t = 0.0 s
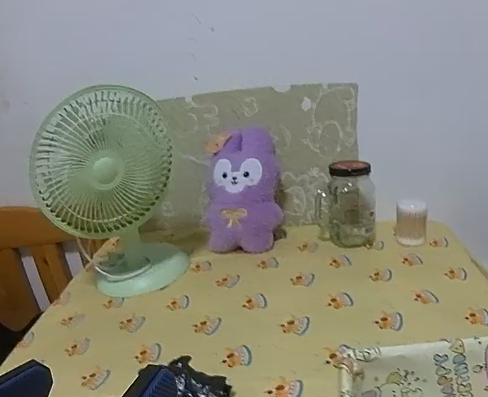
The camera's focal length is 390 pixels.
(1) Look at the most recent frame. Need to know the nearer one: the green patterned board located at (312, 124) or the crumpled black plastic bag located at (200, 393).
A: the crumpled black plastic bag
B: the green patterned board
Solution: A
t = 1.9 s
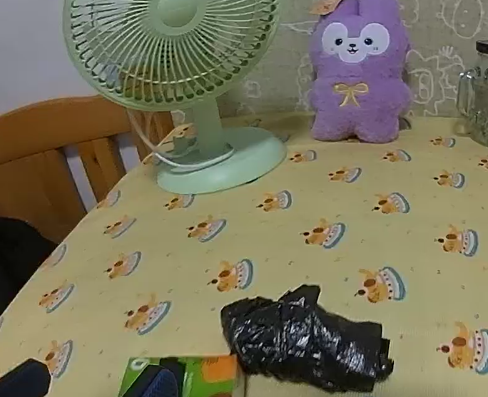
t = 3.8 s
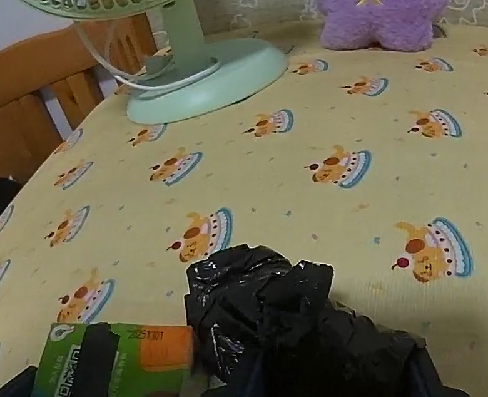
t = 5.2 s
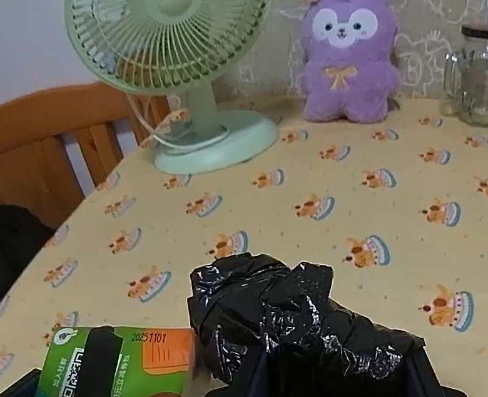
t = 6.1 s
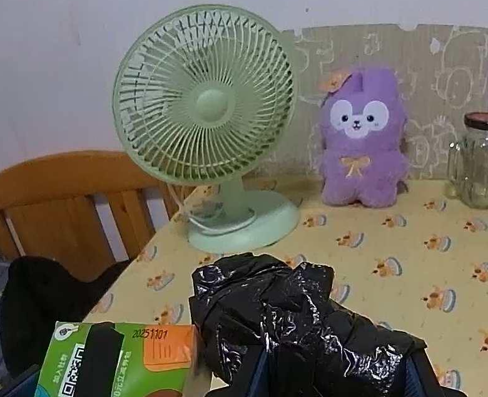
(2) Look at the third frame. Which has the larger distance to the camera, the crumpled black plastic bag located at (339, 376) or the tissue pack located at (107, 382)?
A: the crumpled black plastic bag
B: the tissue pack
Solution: B
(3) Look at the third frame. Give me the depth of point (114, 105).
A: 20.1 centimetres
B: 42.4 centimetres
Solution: B
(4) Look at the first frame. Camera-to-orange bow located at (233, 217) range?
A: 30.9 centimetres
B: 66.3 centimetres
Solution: B
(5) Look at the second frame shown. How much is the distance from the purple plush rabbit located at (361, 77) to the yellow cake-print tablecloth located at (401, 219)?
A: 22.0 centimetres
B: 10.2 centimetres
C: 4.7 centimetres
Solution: A
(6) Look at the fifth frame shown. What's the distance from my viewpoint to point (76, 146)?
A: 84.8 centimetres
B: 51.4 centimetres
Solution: A
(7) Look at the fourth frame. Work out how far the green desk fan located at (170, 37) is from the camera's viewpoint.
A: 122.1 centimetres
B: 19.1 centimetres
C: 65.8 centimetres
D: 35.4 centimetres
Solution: D
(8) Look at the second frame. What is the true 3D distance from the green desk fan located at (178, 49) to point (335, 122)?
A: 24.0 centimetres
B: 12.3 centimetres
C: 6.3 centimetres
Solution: A
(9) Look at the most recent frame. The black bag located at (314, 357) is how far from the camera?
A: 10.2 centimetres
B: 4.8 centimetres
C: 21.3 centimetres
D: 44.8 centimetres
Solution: A
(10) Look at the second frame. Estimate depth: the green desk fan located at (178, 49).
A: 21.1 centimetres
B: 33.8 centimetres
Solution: B
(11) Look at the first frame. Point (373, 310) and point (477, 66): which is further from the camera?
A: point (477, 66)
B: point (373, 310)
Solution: A
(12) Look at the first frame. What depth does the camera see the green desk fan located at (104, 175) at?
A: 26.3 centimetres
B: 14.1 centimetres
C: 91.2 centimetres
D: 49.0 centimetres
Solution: D
